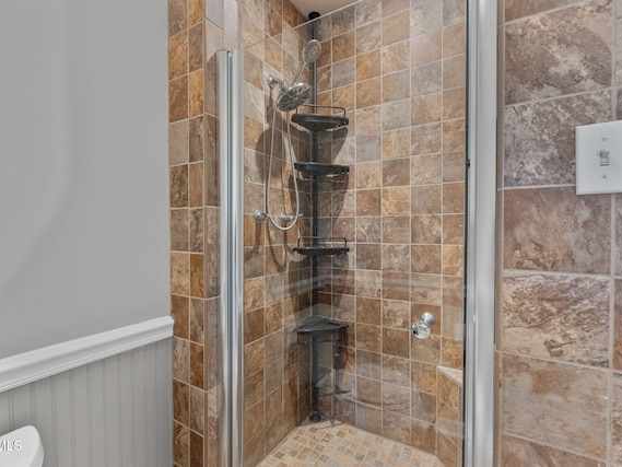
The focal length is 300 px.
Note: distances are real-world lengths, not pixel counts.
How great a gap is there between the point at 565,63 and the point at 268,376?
133cm

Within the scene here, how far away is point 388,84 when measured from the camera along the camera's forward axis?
1070 millimetres

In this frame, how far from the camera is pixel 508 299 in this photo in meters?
0.66

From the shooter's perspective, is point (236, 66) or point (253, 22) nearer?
point (236, 66)

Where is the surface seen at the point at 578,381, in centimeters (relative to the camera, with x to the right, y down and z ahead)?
(53, 29, 59)

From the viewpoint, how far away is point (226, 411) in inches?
45.9

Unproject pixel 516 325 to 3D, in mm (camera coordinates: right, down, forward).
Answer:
(449, 200, 648)

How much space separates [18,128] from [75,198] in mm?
216

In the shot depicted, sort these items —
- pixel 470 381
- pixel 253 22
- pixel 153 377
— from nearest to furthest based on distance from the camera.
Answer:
pixel 470 381 < pixel 153 377 < pixel 253 22

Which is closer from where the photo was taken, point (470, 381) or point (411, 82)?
point (470, 381)

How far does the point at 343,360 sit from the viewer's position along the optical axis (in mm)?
1210

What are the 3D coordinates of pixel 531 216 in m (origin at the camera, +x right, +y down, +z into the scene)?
(0.47, -0.04, 0.63)

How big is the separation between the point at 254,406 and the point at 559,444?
1.00m

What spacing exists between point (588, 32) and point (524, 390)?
739 millimetres

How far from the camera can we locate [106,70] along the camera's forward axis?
0.98 metres

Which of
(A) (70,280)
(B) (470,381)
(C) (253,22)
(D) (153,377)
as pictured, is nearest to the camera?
(B) (470,381)

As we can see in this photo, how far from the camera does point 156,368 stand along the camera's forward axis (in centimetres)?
112

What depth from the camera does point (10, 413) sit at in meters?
0.78

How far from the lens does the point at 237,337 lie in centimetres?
118

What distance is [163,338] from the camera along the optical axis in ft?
3.71

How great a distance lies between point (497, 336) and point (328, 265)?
0.63 metres

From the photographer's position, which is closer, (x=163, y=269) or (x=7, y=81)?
(x=7, y=81)

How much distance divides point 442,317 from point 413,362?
27 cm
